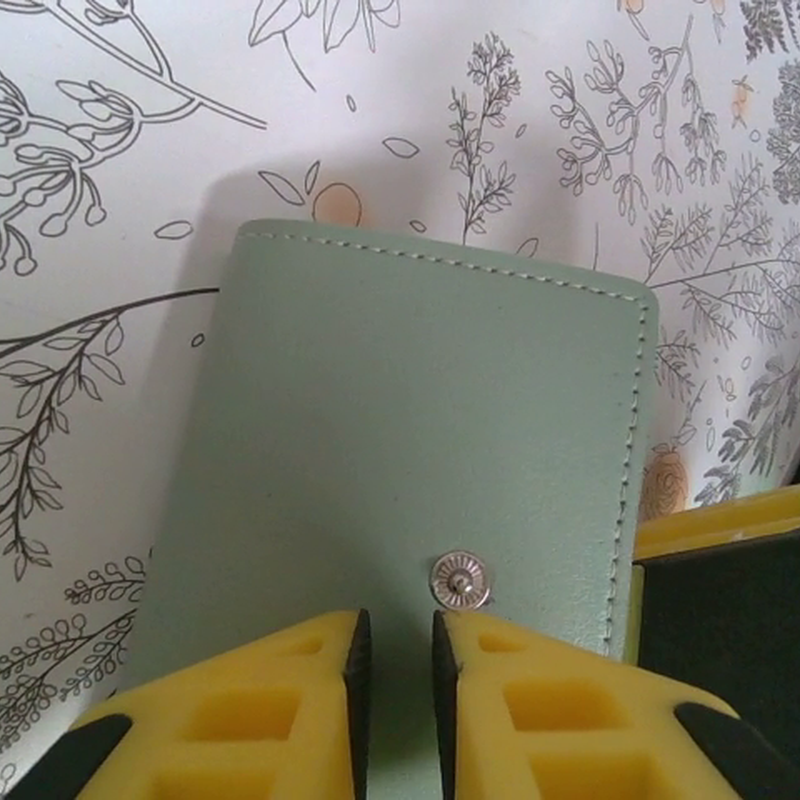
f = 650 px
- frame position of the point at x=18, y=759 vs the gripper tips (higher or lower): lower
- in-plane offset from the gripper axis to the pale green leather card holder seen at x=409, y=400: 0.1 centimeters to the right / 2.8 centimeters up
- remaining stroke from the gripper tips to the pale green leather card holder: 2.2 centimeters
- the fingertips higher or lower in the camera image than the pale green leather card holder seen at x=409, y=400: lower
